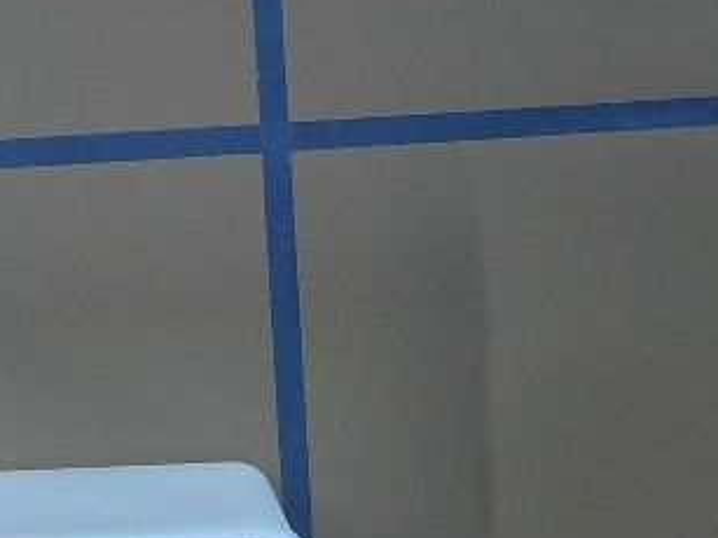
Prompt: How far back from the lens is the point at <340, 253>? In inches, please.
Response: around 14.6 inches

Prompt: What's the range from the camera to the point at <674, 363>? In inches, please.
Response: around 15.2 inches

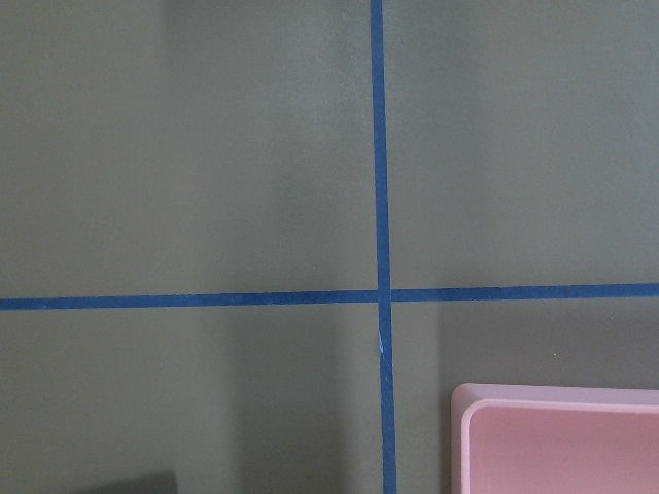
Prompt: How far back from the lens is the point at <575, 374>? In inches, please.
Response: around 14.2 inches

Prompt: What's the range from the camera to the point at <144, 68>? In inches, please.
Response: around 16.5 inches

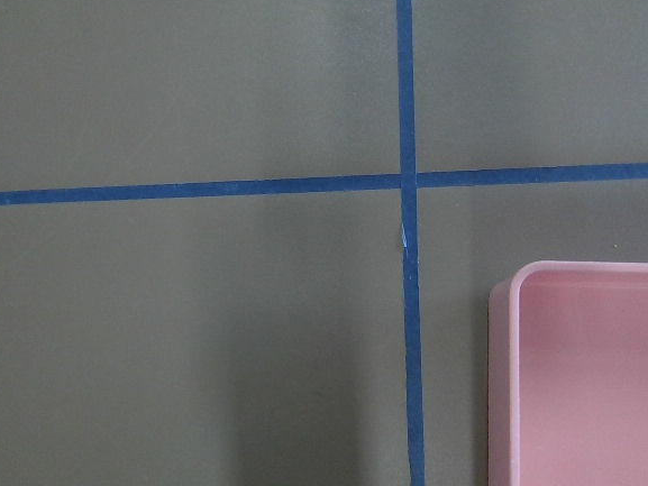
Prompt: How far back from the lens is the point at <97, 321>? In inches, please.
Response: around 14.4 inches

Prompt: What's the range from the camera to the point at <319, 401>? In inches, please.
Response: around 13.5 inches

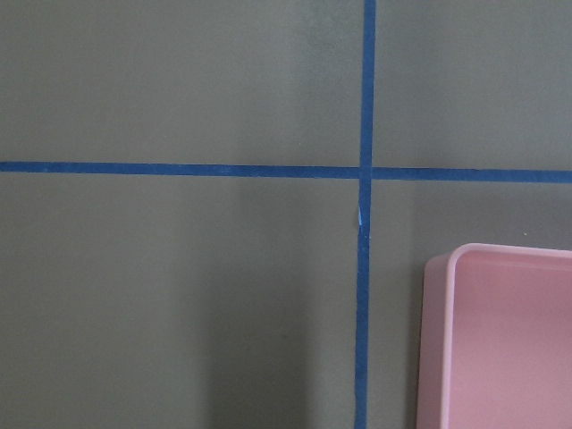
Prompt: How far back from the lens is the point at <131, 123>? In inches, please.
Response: around 14.8 inches

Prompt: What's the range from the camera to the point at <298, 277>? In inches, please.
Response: around 13.7 inches

